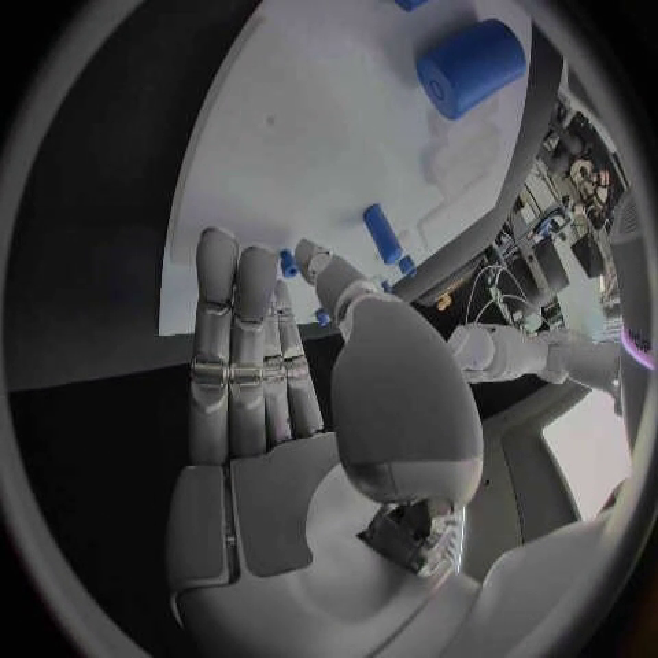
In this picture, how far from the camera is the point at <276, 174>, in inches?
Depth: 3 in.

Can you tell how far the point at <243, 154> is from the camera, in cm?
Somewhere near 7 cm.

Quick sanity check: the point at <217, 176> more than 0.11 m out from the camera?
No.

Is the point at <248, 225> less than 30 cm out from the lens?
Yes.

